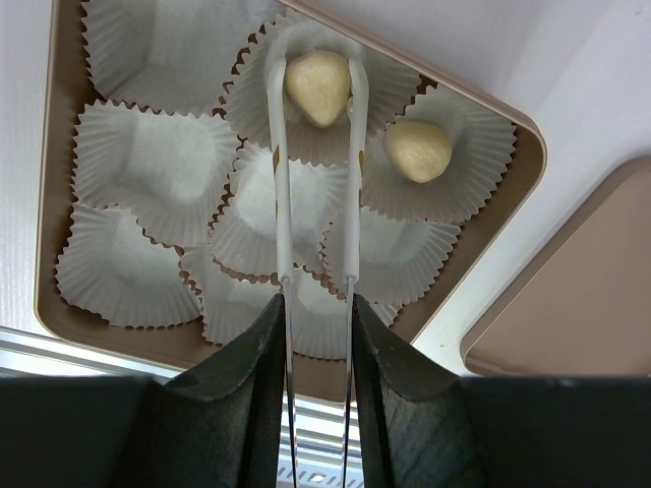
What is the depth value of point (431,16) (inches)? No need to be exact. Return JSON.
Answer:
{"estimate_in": 7}
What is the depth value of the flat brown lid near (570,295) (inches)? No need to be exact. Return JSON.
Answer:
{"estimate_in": 11}
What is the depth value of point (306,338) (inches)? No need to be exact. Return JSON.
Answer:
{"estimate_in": 10}
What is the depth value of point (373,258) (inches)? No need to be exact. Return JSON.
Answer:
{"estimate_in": 10}
